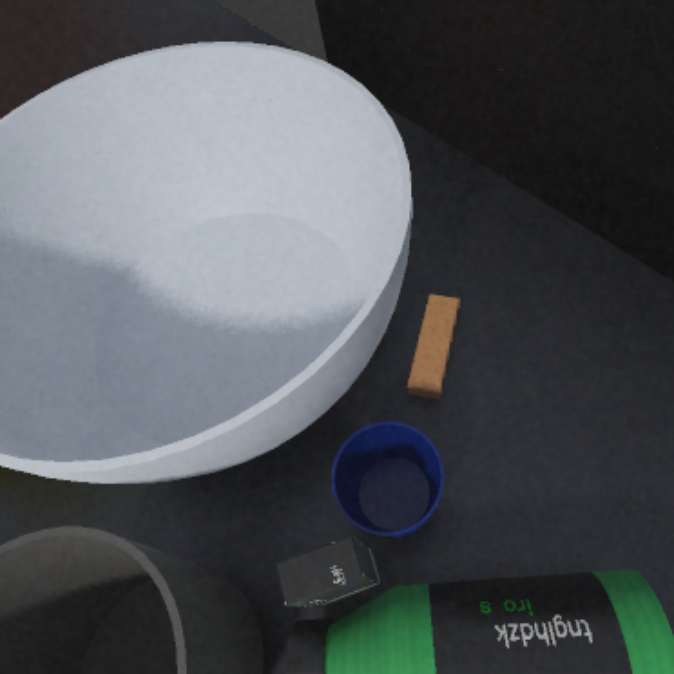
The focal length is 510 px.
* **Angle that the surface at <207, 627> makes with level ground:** 86°
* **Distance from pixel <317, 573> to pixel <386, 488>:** 2.9 in
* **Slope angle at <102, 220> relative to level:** 66°
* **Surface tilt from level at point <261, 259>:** 0°
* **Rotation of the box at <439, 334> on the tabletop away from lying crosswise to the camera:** 74°
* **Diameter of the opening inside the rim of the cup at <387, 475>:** 1.7 in
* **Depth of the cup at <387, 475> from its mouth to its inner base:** 1.3 in
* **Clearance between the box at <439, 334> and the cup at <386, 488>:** 1.2 in
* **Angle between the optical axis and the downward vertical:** 30°
